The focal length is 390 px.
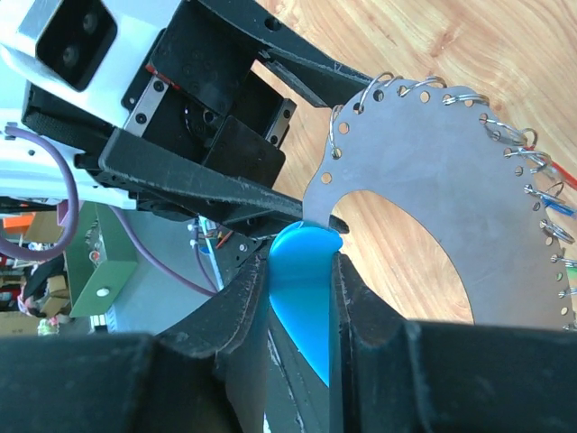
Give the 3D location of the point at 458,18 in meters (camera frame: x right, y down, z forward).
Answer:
(0.162, -0.188, 0.359)

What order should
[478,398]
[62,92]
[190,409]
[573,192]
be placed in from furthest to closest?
[573,192] → [62,92] → [190,409] → [478,398]

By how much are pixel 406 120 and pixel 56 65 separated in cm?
15.5

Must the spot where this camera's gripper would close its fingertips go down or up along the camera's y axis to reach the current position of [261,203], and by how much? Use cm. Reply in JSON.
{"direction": "up", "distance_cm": 2.4}

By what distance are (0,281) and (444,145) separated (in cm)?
472.8

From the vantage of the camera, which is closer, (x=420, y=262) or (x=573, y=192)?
(x=573, y=192)

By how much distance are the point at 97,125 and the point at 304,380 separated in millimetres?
333

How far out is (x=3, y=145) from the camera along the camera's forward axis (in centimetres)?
32.1

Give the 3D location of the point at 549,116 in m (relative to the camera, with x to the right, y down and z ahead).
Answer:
(0.206, -0.079, 0.296)

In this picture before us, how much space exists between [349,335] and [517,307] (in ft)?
0.44

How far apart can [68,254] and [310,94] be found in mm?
844

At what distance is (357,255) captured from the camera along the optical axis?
0.41 m

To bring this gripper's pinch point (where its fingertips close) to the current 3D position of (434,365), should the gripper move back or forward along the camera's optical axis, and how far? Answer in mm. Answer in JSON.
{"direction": "back", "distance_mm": 114}

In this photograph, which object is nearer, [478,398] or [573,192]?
[478,398]

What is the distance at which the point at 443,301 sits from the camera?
0.34 m

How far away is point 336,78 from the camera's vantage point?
0.653 ft

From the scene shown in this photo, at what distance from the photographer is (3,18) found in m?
0.16

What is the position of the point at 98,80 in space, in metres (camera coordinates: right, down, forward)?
(-0.097, -0.070, 0.200)

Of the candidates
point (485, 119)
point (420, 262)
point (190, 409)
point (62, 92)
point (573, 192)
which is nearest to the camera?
point (190, 409)

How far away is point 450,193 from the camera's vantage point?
15.3cm

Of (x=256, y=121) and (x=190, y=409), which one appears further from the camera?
(x=256, y=121)

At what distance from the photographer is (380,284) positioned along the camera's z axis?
38.5 cm

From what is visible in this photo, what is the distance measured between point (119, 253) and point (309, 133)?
0.47 metres

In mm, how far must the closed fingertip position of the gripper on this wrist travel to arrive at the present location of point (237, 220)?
84

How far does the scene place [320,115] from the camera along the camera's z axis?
0.47 meters

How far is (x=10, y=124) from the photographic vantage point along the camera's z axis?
1.058 feet

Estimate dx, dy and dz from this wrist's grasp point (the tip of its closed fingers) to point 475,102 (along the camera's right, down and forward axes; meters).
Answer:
(0.076, -0.062, 0.000)
